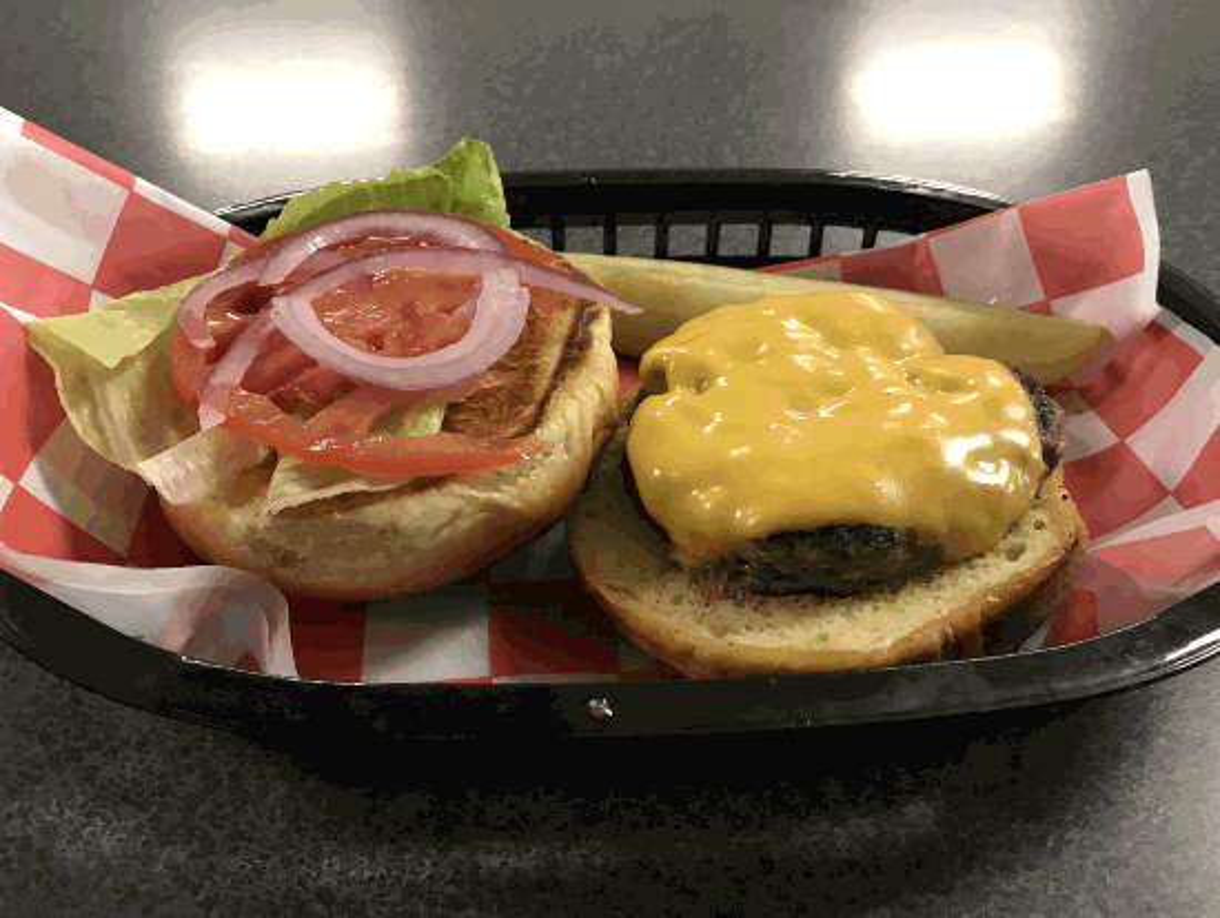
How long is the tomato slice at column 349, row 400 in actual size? 8.5 cm
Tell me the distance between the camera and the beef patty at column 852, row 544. 33.0 cm
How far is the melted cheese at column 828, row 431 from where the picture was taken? 33.5 cm
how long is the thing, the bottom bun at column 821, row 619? 10.8 cm
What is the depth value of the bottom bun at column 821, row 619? 33.5 cm
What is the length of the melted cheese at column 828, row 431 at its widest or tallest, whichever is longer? 9.2 cm
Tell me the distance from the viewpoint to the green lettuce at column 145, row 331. 35.4 cm
